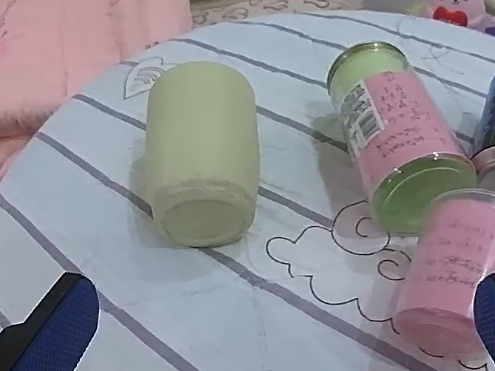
[request] I'd like to know the width of the pale green cup at x=200, y=154. (Unit: centimeters)
If something is missing from the image, reply None.
[reply] 7.4 centimeters.
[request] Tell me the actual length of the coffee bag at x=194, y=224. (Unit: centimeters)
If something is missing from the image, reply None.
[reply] None
